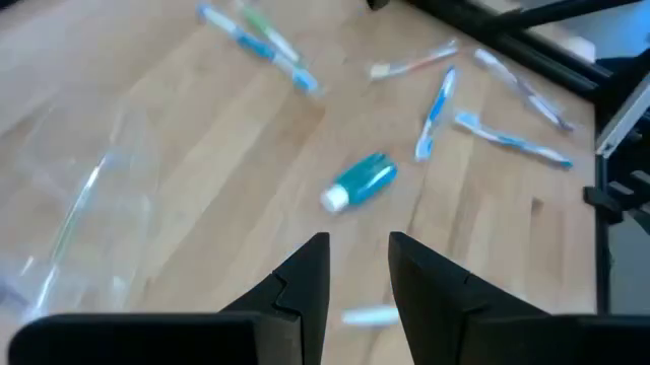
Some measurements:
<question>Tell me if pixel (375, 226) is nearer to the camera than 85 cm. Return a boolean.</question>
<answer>True</answer>
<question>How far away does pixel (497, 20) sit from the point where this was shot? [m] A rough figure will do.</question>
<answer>0.51 m</answer>
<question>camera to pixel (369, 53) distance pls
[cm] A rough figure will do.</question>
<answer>46 cm</answer>
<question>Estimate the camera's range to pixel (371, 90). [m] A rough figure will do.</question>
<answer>0.42 m</answer>
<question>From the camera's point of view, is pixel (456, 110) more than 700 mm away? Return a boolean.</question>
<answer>False</answer>
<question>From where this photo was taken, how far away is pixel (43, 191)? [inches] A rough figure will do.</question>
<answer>11 in</answer>
